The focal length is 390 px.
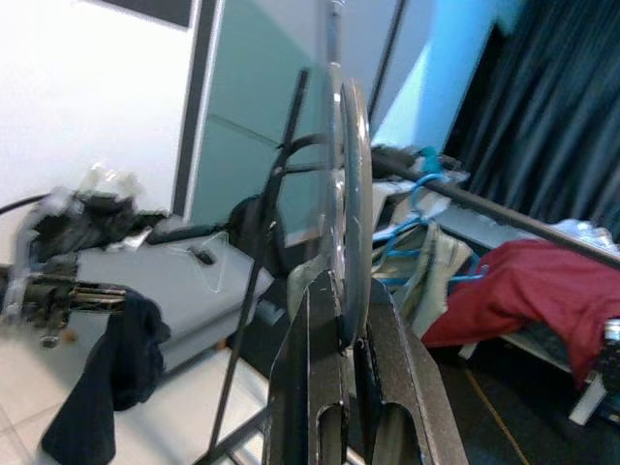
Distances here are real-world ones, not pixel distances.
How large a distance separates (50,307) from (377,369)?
19.13 inches

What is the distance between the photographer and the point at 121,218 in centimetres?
117.7

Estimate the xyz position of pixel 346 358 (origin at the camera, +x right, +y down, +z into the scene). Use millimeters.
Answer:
(6, 25, 73)

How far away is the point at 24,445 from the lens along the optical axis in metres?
0.909

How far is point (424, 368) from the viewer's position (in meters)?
0.073

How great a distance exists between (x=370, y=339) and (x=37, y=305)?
0.485 meters

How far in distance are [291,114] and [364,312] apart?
607 mm

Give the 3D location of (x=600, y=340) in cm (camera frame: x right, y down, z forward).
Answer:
(82.6, 32.3, 111.2)

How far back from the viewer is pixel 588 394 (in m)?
1.212

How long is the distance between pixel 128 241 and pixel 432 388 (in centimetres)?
122.5

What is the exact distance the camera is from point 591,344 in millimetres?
1115

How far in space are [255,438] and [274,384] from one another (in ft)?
3.308

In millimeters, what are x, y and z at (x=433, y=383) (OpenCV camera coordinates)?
(22, 29, 71)

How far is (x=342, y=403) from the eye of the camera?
0.063 meters

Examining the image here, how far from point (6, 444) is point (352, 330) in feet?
3.929

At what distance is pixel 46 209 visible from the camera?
1095 millimetres

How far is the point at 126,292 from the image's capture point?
1.676 ft

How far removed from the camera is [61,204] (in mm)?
1110
